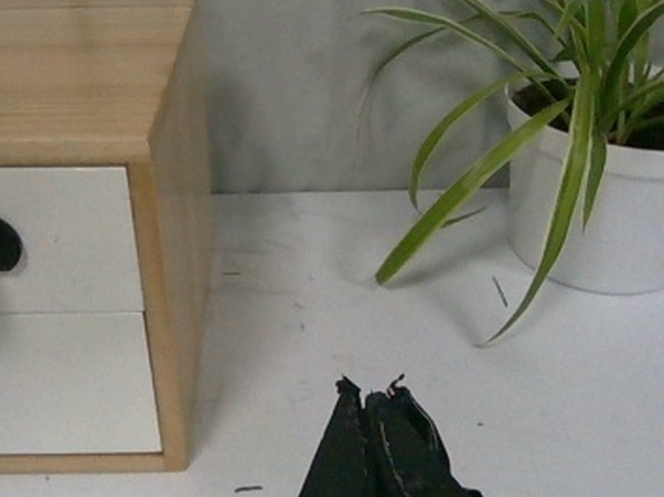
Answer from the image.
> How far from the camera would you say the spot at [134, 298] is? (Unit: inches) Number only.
14.0
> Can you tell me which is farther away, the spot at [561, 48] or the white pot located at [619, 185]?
spot at [561, 48]
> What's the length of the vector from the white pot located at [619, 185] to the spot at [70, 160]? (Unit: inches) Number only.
14.7
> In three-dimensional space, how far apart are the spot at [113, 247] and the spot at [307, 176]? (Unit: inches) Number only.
15.0
